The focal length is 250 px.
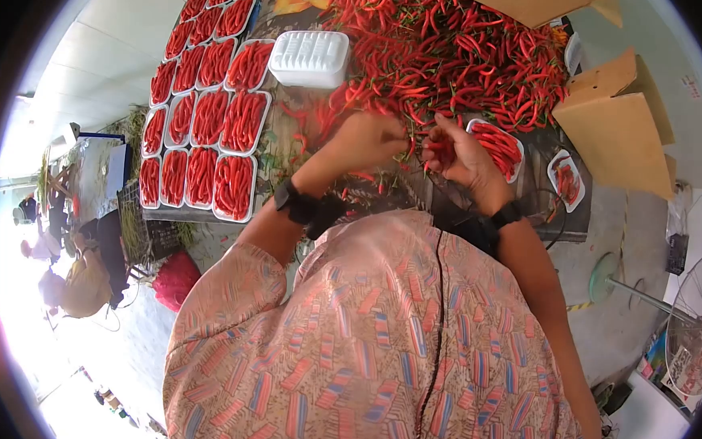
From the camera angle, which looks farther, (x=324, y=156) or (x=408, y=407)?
(x=324, y=156)

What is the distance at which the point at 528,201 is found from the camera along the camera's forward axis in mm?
429

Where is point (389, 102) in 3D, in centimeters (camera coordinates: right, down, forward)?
(6.6, -21.2, 40.7)

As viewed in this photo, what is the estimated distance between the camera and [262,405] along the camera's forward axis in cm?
10.7

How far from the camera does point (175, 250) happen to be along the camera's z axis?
1212 mm

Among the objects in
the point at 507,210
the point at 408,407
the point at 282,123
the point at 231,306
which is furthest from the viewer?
the point at 282,123

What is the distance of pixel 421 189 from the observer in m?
0.442

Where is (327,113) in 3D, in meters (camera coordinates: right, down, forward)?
(-0.045, -0.193, 0.422)

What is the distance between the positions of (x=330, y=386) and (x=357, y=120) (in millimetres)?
282

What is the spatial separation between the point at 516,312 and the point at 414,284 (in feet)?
0.301

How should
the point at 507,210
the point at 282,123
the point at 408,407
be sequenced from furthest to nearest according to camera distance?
the point at 282,123, the point at 507,210, the point at 408,407

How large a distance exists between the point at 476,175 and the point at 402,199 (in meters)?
0.167

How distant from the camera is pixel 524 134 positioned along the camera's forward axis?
40.5 centimetres

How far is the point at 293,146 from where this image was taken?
1.461 feet

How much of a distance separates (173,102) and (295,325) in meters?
0.595

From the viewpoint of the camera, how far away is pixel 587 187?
398mm

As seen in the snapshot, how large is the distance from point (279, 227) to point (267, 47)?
38.0cm

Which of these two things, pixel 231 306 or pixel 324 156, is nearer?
pixel 231 306

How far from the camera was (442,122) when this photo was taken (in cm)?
30.4

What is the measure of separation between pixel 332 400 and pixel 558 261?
1.734m

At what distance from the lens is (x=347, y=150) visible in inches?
11.46

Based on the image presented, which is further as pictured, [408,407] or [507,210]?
[507,210]

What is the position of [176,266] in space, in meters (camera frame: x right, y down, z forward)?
(-0.990, 0.249, 1.117)
